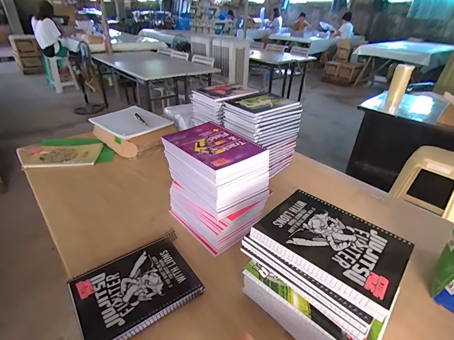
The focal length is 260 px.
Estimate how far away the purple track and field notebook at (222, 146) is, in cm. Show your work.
Edge pixels: (162, 138), (268, 157)
Real size ≈ 23.6 cm
Apparent size = sqrt((268 - 162)^2 + (157 - 138)^2) = 108 px
Distance from the camera = focal length * real size / apparent size = 260 * 23.6 / 108 = 56.8 cm
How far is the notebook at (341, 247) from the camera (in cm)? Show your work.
Edge pixels: (255, 223), (396, 293)
Real size ≈ 23.7 cm
Apparent size = sqrt((396 - 255)^2 + (293 - 223)^2) = 157 px
Distance from the camera = focal length * real size / apparent size = 260 * 23.7 / 157 = 39.2 cm
